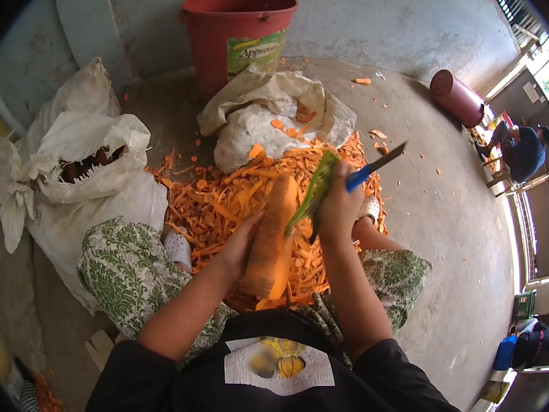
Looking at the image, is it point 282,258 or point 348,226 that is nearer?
point 348,226

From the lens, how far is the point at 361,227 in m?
0.704

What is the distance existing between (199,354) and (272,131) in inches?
29.17

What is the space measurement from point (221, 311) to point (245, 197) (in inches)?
14.18

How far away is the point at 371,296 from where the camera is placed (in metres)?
0.261

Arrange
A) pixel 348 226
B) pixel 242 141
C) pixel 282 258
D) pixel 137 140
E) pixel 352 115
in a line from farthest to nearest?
pixel 352 115 > pixel 242 141 > pixel 137 140 > pixel 282 258 > pixel 348 226

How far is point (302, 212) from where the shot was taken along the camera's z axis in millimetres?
258

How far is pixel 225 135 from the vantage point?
2.405 feet

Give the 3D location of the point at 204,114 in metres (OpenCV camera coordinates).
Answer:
(-0.299, -0.390, 0.811)

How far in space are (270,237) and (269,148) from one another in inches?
19.28

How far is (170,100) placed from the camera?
87.3 centimetres

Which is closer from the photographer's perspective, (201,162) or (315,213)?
(315,213)

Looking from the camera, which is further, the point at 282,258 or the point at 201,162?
the point at 201,162

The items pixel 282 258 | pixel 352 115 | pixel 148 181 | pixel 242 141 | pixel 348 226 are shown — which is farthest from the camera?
pixel 352 115

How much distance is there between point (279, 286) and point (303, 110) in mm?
826

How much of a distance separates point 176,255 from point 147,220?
162mm

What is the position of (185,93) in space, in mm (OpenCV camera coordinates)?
(-443, -565, 889)

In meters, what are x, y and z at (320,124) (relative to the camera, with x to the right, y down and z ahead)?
(0.203, -0.359, 0.872)

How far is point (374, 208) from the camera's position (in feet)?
2.706

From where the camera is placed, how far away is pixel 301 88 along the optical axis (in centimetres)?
81.0

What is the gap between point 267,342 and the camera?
26.0cm

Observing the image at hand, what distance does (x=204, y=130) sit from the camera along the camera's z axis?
0.786 meters

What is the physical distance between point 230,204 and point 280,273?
0.424 metres
